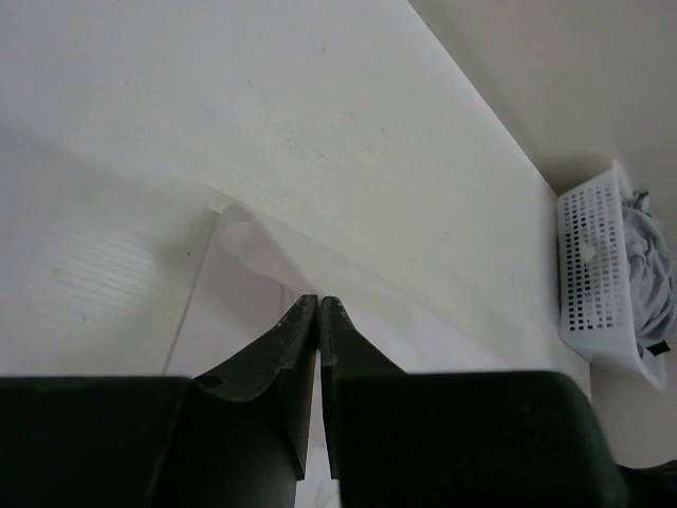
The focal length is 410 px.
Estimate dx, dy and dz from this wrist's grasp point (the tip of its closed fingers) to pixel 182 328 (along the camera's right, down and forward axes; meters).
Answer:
(-0.079, 0.022, 0.082)

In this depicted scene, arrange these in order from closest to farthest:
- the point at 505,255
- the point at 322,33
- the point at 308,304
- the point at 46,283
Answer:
the point at 308,304 < the point at 46,283 < the point at 322,33 < the point at 505,255

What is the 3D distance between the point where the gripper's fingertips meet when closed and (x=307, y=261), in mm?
157

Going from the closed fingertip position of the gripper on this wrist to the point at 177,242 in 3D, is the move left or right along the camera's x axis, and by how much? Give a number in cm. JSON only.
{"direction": "left", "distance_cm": 8.4}

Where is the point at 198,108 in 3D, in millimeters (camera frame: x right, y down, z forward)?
(-84, -96, 261)

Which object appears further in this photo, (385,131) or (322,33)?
(385,131)

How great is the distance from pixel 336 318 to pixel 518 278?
53.1 centimetres

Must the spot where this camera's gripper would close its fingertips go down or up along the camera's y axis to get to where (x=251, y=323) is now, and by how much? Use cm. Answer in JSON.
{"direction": "down", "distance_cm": 2.4}

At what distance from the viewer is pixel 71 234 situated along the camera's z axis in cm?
20.0

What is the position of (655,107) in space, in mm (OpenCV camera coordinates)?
(464, -218, 584)

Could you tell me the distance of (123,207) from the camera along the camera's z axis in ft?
0.720

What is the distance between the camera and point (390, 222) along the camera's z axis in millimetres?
385

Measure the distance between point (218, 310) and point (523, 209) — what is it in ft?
1.763

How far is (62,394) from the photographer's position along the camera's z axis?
0.033 m

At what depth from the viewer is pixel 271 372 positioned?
80 mm

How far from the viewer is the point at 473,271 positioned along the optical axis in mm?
484

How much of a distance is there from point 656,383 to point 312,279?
667mm

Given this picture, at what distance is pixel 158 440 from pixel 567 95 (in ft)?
2.341

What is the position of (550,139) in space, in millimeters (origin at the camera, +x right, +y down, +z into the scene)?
(365, -200, 678)

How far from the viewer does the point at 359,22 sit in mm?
399

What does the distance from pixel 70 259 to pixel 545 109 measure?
664mm

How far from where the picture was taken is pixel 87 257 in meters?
0.204

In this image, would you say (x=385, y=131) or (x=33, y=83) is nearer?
(x=33, y=83)

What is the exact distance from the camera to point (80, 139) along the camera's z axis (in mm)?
210

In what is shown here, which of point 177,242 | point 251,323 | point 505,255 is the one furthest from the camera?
point 505,255

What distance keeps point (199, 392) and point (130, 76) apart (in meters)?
0.248
